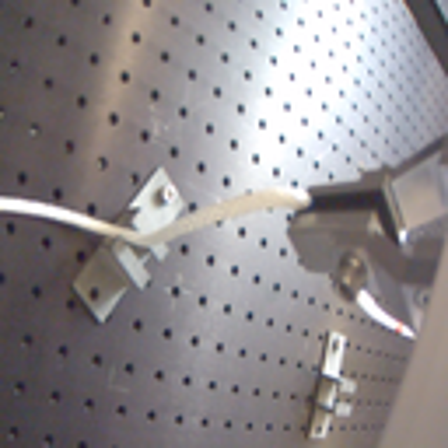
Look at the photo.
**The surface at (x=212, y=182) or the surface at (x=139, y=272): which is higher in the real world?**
surface at (x=139, y=272)

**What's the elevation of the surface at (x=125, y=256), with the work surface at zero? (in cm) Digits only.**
3

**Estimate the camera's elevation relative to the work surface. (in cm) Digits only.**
24

